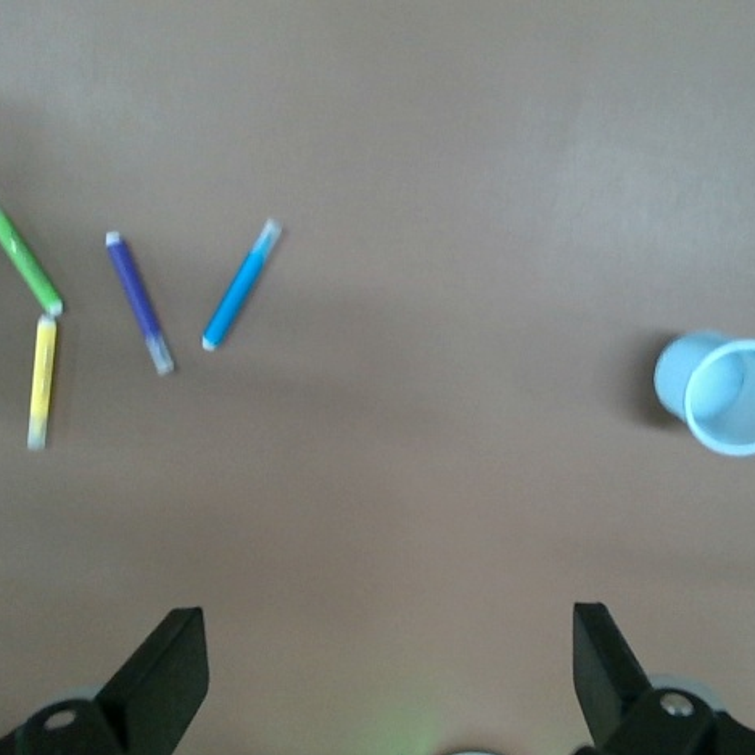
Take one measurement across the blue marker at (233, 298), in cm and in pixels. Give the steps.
Real size ≈ 13.4 cm
Edges: (206, 348), (276, 223)
Size in the image = sqrt((276 - 206)^2 + (348 - 223)^2) = 143 px
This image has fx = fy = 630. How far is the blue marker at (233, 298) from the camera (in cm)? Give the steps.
Depth = focal length * real size / size in the image = 630 * 13.4 / 143 = 59.0 cm
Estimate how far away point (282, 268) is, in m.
0.572
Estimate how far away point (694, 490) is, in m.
0.602
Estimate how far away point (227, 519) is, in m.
0.637
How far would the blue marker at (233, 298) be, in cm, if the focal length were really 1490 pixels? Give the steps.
Depth = focal length * real size / size in the image = 1490 * 13.4 / 143 = 139.6 cm
